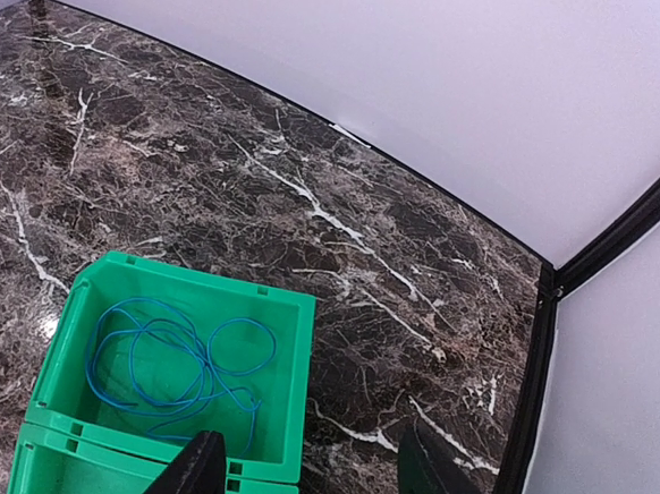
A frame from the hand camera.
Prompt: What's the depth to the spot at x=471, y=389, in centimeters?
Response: 33.7 cm

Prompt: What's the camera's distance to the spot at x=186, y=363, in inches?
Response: 10.8 in

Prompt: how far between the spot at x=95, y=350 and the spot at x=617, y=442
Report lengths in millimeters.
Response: 456 mm

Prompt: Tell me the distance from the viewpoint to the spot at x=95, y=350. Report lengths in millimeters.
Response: 252 mm

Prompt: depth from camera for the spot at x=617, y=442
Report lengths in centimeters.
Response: 25.9 cm

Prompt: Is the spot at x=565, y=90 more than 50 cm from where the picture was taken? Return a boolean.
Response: false

